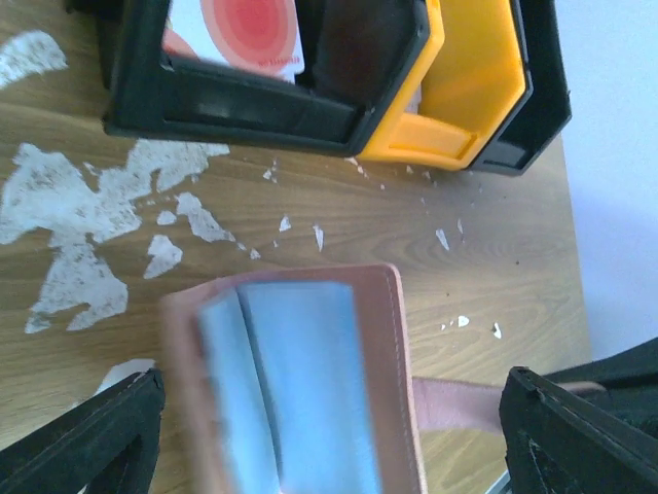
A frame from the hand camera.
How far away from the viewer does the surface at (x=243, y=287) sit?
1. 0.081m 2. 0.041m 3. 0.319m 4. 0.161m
4
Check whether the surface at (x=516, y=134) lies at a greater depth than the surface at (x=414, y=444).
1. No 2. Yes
2
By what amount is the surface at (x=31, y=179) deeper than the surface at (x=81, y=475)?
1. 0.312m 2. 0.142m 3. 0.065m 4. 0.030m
3
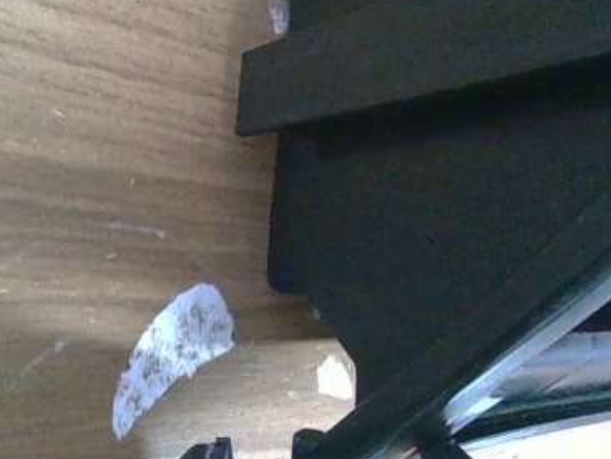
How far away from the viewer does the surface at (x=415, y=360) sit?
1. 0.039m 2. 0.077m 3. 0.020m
2
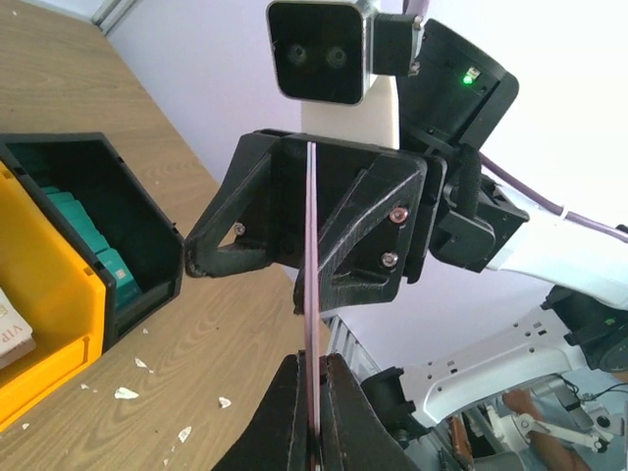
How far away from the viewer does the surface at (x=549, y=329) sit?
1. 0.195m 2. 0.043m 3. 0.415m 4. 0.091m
3
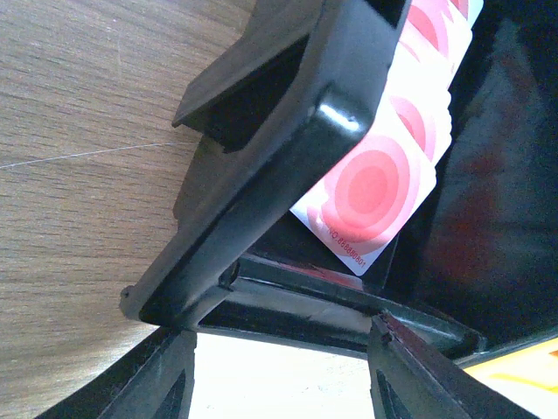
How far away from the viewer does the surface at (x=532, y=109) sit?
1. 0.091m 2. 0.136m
2
